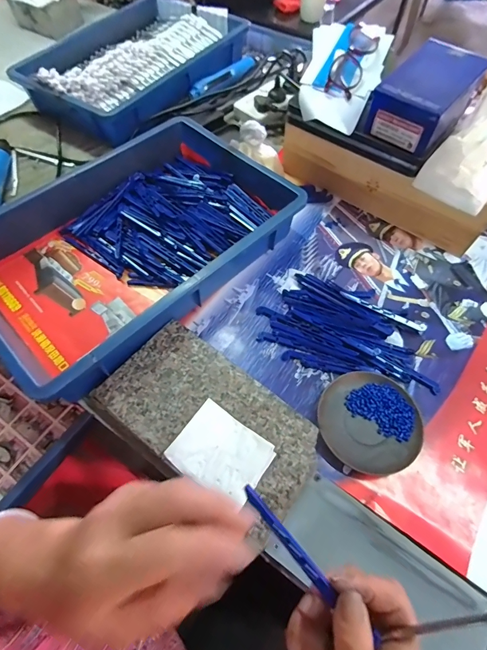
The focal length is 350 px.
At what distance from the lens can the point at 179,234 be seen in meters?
0.532

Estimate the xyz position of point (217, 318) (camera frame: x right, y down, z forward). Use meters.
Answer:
(-0.036, -0.009, 0.485)

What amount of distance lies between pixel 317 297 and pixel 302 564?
33.2 centimetres

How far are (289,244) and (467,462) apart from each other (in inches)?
14.58

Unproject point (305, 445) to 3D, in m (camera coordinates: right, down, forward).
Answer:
(0.067, 0.131, 0.378)

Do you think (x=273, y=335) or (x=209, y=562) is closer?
(x=209, y=562)

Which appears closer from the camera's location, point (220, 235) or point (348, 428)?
point (348, 428)

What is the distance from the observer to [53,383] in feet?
1.167

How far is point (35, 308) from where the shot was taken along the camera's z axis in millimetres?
487

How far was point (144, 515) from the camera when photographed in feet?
0.576

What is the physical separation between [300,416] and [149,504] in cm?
24.3

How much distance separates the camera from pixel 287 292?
1.655 feet

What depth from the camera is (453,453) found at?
399 mm

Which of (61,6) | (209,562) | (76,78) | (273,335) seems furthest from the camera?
(61,6)

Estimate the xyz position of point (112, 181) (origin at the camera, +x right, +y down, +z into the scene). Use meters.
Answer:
(-0.218, -0.238, 0.581)

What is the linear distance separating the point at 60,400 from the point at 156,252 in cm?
30.7

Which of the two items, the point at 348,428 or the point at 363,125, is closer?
the point at 348,428

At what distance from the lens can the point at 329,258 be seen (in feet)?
1.772

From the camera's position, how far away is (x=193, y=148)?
0.640 meters

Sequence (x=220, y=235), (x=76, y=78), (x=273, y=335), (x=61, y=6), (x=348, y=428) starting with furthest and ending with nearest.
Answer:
(x=61, y=6)
(x=76, y=78)
(x=220, y=235)
(x=273, y=335)
(x=348, y=428)

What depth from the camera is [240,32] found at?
759 mm

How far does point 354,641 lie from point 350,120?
1.816 feet

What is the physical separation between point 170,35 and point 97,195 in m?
0.509
